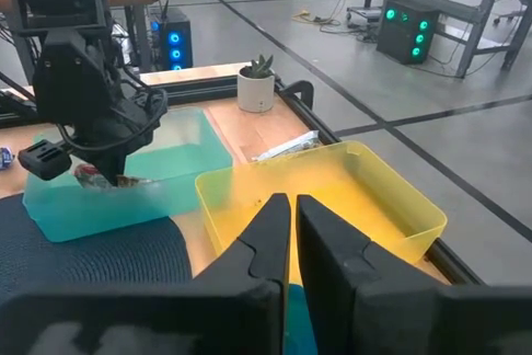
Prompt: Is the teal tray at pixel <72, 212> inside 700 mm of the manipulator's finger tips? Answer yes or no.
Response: yes

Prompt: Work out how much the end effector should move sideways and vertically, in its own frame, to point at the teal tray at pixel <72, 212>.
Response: left: 228 mm, down: 154 mm

